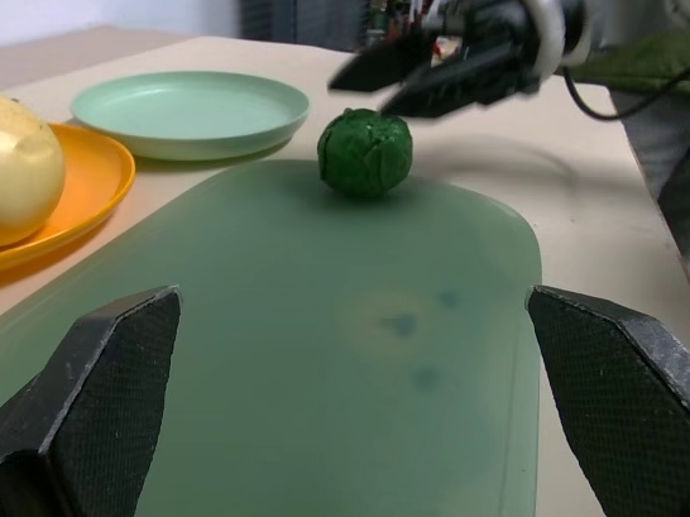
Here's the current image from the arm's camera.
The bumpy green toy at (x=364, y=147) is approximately 5 cm in width.
